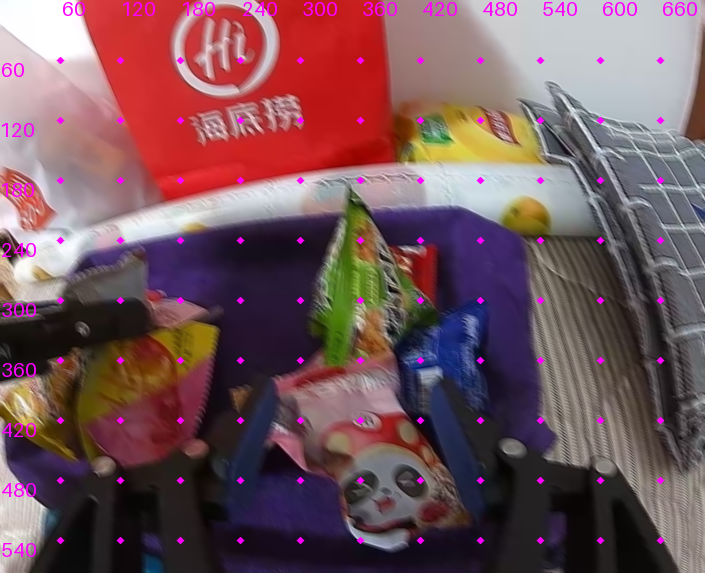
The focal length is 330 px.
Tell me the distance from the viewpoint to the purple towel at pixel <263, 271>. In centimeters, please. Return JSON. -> {"value_cm": 22.8}
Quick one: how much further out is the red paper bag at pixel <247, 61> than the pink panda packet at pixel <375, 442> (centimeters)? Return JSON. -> {"value_cm": 7.6}
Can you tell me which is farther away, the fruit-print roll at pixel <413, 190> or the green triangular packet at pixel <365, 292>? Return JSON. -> {"value": "fruit-print roll"}
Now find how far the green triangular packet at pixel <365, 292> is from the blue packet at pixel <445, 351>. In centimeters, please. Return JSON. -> {"value_cm": 5.2}
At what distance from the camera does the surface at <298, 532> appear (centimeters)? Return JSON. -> {"value_cm": 12.3}
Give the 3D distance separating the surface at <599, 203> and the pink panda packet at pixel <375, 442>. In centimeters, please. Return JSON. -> {"value_cm": 22.8}
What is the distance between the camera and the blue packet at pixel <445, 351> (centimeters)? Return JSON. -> {"value_cm": 15.1}
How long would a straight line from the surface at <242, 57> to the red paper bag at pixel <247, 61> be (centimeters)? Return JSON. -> {"value_cm": 0.5}
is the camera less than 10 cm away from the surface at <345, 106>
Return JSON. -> {"value": false}
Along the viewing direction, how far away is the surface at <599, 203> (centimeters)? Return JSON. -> {"value_cm": 19.1}
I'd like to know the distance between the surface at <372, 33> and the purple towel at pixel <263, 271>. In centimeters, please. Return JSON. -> {"value_cm": 18.0}
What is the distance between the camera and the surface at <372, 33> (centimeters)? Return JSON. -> {"value_cm": 16.6}
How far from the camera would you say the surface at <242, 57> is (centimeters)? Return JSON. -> {"value_cm": 18.2}
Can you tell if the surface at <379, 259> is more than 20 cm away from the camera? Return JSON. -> {"value": false}
